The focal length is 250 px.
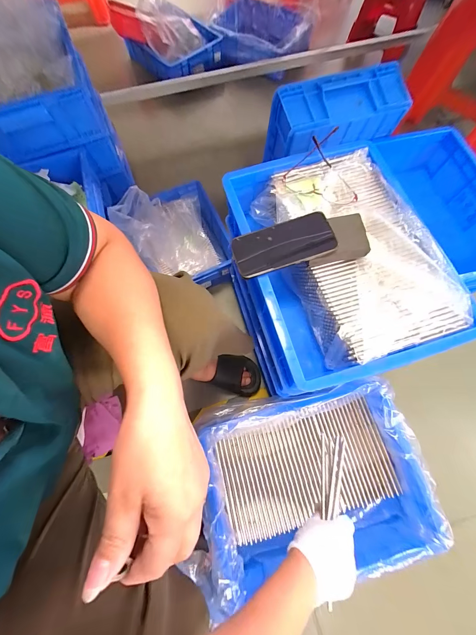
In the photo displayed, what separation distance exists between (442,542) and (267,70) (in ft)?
5.092

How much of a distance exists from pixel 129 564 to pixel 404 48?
77.45 inches

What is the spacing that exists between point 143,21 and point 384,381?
157.2cm

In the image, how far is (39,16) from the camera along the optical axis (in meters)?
0.568

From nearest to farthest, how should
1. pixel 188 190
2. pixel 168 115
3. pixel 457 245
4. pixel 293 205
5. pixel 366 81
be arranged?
1. pixel 293 205
2. pixel 366 81
3. pixel 457 245
4. pixel 188 190
5. pixel 168 115

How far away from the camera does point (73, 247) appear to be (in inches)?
9.59

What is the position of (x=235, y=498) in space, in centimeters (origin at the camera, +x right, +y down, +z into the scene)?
(-0.5, 38.4, 53.5)

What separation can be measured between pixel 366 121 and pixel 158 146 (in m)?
1.017

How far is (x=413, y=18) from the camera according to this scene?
1.165 metres

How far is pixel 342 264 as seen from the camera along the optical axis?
1.401 ft

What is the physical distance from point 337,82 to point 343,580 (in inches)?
36.97

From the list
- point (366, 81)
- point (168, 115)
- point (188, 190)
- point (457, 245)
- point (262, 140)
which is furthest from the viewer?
point (168, 115)

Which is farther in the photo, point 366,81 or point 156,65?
point 156,65

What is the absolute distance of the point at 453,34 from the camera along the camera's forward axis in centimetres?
72.1

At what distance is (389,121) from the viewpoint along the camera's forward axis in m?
0.614

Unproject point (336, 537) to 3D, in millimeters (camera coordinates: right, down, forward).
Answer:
(156, 350, 400)

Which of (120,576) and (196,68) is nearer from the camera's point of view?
(120,576)

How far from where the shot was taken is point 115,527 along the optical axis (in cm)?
17.4

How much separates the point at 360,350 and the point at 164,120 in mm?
1405

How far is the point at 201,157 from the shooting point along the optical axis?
1119 mm

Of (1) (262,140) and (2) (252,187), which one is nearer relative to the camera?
(2) (252,187)

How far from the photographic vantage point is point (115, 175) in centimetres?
73.4

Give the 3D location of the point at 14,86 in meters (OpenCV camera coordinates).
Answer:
(-0.496, -0.512, 0.557)
